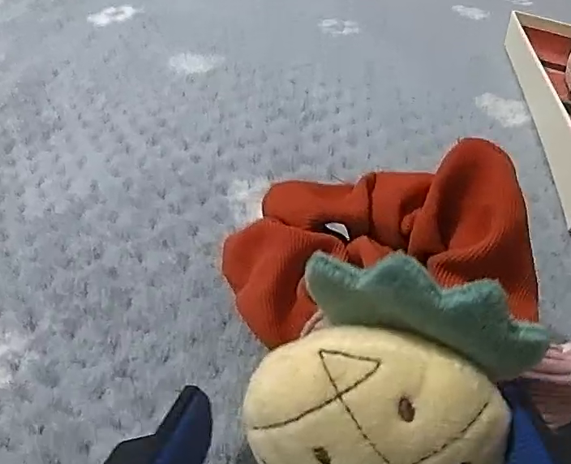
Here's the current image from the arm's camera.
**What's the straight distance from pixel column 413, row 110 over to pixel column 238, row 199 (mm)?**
approx. 125 millimetres

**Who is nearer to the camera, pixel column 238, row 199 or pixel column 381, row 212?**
pixel column 381, row 212

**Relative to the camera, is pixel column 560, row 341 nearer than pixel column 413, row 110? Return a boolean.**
true

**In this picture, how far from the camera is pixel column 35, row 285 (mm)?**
approx. 173 millimetres

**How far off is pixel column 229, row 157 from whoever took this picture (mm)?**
approx. 234 millimetres

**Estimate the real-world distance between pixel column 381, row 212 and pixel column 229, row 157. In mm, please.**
approx. 101 millimetres

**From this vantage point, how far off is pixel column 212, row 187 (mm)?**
approx. 217 millimetres

